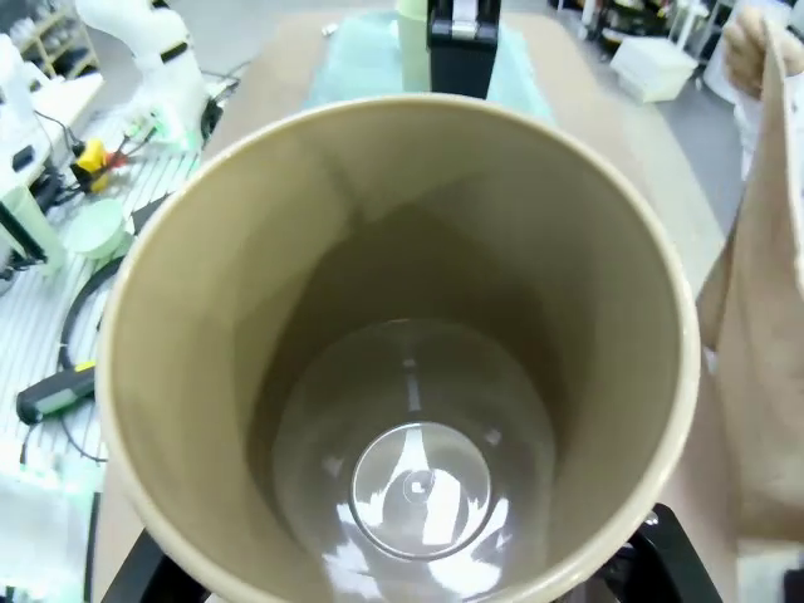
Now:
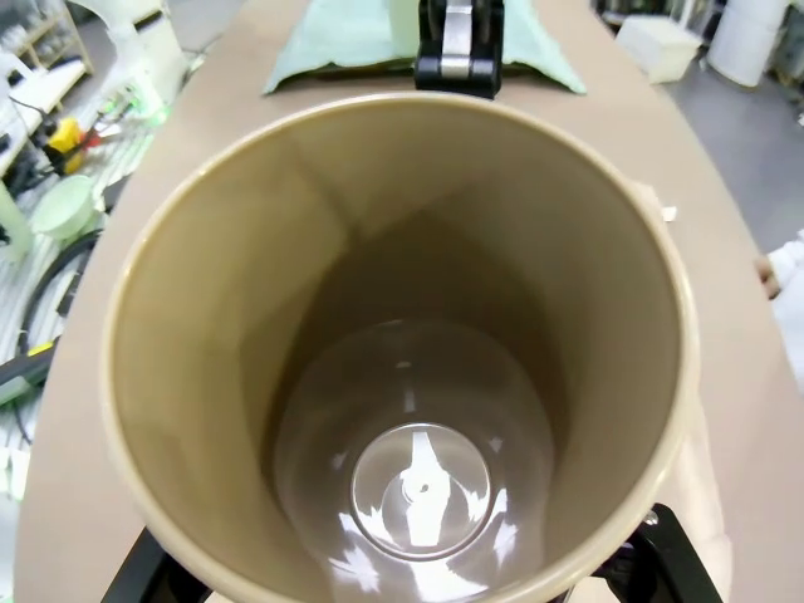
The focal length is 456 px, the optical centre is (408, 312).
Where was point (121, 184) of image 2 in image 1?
[148, 209]
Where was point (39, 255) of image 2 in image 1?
[72, 272]
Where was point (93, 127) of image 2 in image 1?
[119, 149]
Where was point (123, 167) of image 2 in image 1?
[149, 191]
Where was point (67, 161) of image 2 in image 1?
[94, 180]
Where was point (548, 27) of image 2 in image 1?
[544, 85]
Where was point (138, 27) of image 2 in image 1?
[165, 58]
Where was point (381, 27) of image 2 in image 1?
[393, 81]
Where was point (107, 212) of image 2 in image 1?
[138, 236]
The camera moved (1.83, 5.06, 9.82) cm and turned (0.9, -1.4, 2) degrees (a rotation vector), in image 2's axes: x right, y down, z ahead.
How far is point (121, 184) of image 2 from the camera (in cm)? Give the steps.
In image 1: (148, 209)
Lens distortion: too large to triangulate
Depth by eye ≈ 59.1 cm
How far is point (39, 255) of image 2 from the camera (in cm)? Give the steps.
In image 1: (72, 272)
Lens distortion: too large to triangulate
Depth by eye ≈ 54.8 cm
